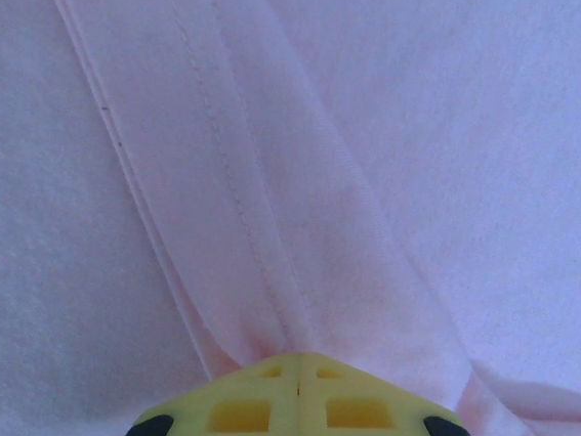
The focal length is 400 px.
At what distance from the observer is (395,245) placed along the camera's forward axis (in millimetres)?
104

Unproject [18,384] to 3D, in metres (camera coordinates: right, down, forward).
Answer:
(-0.059, 0.036, 0.086)

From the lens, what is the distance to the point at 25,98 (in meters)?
0.075

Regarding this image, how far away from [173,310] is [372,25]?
0.258 ft

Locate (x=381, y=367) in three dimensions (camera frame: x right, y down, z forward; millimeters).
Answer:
(25, 42, 111)

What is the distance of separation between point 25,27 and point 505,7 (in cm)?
10.5

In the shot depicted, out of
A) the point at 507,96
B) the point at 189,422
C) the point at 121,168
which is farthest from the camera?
the point at 507,96

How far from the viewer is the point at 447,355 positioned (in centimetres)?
11.4

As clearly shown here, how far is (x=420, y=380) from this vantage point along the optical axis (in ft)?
0.365

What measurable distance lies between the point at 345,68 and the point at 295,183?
28mm

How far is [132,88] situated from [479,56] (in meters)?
0.081

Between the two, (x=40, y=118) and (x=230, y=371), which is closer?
(x=40, y=118)

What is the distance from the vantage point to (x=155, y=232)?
0.285ft

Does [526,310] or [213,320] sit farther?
[526,310]

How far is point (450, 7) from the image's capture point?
9.4cm

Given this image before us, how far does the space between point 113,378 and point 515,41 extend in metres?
0.128

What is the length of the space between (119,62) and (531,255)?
0.119m

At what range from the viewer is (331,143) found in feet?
0.307

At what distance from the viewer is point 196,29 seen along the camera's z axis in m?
0.080

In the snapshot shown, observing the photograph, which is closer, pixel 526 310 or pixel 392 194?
pixel 392 194

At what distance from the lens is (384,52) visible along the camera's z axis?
0.302 ft

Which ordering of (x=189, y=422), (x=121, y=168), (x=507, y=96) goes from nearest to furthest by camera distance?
1. (x=189, y=422)
2. (x=121, y=168)
3. (x=507, y=96)

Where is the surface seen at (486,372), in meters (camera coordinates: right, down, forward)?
(0.061, 0.048, 0.123)
